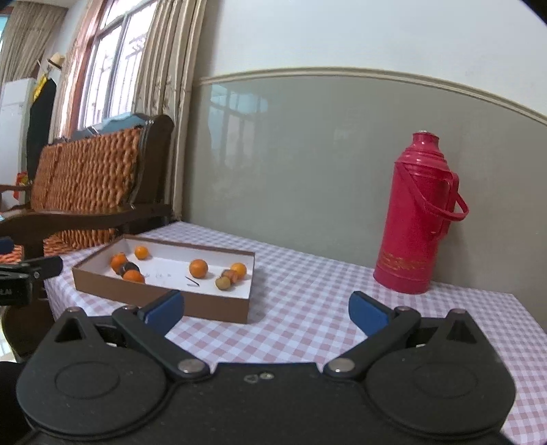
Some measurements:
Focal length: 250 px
Question: Depth-wise, point (x=414, y=275) or the checked table at pixel (x=308, y=318): which comes first?
Answer: the checked table at pixel (x=308, y=318)

Question: distance from camera to point (x=235, y=357)?
Answer: 30 cm

Question: How far from the camera would you say point (x=94, y=321) is?
Answer: 8 cm

Question: At what distance from the camera does point (x=424, y=174) appear?
Answer: 46 cm

Question: Give me the depth of point (x=247, y=266).
Answer: 57 cm

Question: is point (x=158, y=367) further away than 11 cm from cam
Answer: no

Question: Give the depth of point (x=357, y=100) relative to the camera.
Answer: 62 cm

